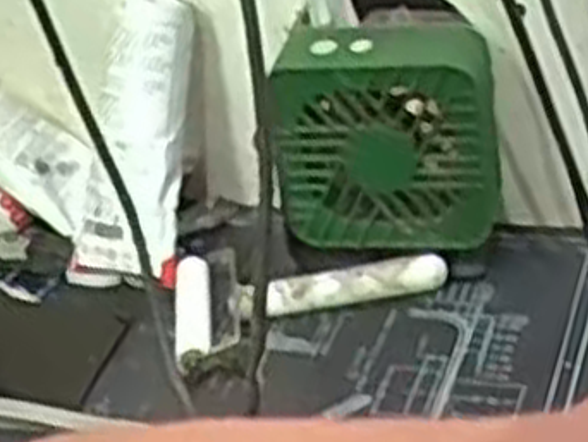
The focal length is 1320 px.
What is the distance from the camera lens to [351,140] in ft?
1.888

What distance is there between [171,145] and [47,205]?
8.7cm

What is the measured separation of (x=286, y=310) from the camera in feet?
1.936

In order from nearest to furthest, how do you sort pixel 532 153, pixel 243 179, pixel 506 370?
1. pixel 506 370
2. pixel 532 153
3. pixel 243 179

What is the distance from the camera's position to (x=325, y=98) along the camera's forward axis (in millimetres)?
569

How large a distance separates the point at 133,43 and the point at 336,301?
0.151 meters

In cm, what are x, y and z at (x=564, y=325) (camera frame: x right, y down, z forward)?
(11.4, 4.4, 55.0)

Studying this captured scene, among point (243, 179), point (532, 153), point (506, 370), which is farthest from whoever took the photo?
point (243, 179)

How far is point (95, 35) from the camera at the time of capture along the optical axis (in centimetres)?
66.1

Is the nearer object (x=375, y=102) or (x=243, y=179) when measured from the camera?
(x=375, y=102)

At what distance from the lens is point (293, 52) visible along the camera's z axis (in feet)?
1.853

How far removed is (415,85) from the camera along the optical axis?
1.829ft

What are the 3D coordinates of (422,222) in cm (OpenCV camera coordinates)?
(5.8, 0.1, 59.4)

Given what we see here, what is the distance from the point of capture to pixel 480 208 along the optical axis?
1.892ft

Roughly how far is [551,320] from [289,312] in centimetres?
11.6

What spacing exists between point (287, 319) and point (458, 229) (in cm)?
8.6

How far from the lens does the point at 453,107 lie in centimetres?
55.2

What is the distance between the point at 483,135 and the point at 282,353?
0.127 meters

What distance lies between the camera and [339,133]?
0.576m

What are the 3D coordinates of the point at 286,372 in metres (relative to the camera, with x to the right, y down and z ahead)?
(-0.003, 0.064, 0.564)

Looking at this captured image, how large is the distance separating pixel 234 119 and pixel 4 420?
180mm

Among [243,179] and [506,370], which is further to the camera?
[243,179]
